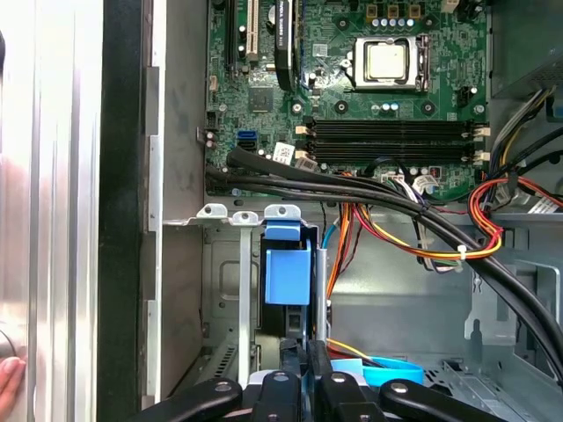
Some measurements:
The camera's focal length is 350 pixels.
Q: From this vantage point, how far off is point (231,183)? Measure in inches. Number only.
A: 10
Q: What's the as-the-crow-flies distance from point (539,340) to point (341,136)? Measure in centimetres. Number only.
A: 20
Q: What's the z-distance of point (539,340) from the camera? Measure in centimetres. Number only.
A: 19
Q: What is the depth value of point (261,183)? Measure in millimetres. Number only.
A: 243
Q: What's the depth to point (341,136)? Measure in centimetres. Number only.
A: 30
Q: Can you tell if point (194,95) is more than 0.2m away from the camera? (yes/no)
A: yes
